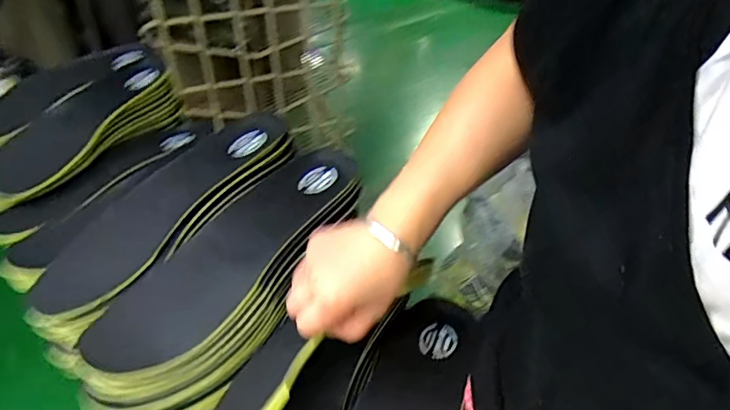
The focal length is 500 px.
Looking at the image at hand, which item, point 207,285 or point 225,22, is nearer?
point 207,285

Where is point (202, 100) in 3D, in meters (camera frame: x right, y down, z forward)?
(-0.545, -0.353, 1.664)

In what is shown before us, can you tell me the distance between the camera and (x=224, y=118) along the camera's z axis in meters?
1.762

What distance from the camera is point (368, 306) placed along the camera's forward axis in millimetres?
357

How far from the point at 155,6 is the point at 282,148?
1.160m

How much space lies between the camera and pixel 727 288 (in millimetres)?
147

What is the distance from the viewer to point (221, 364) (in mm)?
446

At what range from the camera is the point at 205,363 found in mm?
438

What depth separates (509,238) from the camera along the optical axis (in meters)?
1.432

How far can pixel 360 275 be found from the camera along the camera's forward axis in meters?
0.353

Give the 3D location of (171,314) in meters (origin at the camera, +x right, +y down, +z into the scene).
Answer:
(-0.175, 0.099, 0.447)

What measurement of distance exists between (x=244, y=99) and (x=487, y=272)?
102.8 cm

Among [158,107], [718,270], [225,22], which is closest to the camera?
[718,270]

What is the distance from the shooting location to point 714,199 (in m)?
0.157

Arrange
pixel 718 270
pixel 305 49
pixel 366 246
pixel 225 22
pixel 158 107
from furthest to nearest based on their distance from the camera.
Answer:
1. pixel 305 49
2. pixel 225 22
3. pixel 158 107
4. pixel 366 246
5. pixel 718 270

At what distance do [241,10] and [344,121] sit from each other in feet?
2.025

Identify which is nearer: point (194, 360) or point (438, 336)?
point (194, 360)

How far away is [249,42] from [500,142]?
1484 mm

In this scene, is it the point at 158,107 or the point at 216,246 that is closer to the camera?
the point at 216,246

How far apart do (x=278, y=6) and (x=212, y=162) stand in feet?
3.953

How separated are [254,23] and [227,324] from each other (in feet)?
4.575

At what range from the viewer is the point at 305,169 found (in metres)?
0.560

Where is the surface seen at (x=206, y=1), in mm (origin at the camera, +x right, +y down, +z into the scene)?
(-528, -677, 1645)
